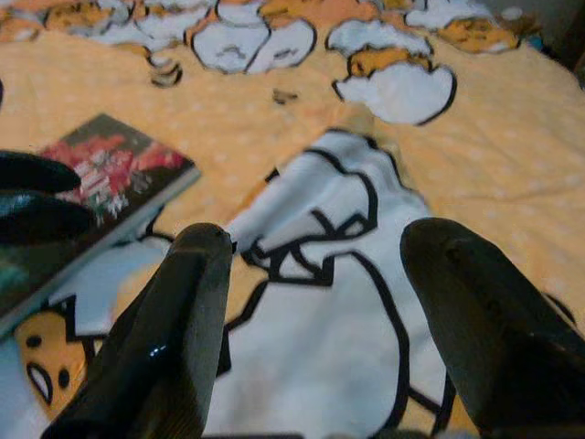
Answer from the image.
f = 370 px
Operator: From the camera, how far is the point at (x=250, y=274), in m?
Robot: It's 0.202 metres away.
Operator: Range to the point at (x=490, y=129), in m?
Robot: I'd say 0.345 metres.
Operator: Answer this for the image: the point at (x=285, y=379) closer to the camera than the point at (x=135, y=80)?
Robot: yes
